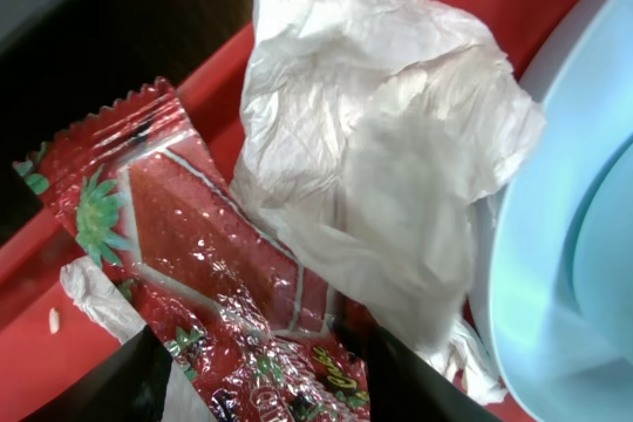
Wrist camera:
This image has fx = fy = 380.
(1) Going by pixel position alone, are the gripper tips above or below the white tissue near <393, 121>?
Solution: The gripper tips appear below the white tissue near <393, 121> in the picture.
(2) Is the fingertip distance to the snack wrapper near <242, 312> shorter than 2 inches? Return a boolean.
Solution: true
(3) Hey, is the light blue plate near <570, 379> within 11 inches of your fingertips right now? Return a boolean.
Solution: true
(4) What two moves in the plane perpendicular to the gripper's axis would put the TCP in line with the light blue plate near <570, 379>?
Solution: Move 4.8 inches right and 2.2 inches down.
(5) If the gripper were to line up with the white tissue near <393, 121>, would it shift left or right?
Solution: Looks like right.
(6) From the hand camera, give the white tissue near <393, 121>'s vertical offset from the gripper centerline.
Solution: Shift 2.1 inches up to line up.
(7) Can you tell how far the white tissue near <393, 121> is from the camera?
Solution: Its depth is about 3.4 inches.
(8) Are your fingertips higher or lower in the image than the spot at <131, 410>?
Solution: The fingertips are higher in the image.
